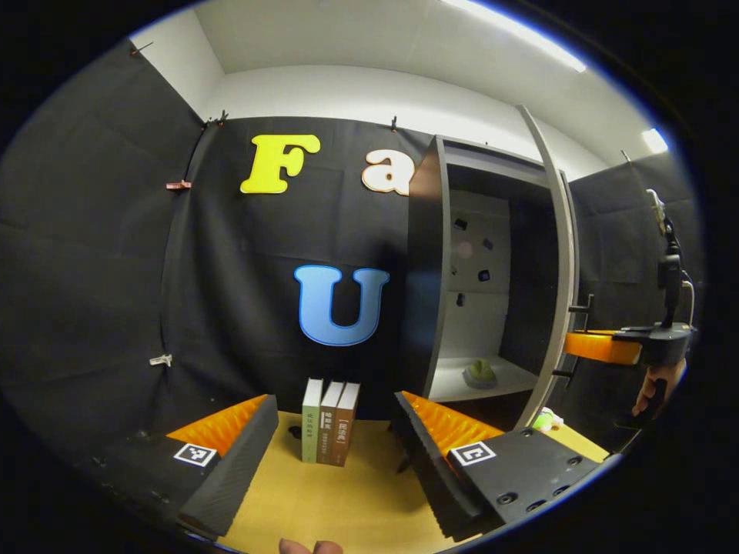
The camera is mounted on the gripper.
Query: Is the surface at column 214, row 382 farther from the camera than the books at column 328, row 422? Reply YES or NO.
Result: YES.
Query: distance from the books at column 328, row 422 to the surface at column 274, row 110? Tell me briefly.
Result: The books at column 328, row 422 and the surface at column 274, row 110 are 1337mm apart.
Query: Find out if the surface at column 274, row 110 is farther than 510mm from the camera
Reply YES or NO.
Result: YES.
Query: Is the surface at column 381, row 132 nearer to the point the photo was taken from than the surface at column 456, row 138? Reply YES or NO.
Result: NO.
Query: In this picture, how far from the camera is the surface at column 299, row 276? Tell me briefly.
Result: The camera sees the surface at column 299, row 276 at a depth of 810mm.
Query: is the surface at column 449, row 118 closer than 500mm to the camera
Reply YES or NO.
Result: NO.
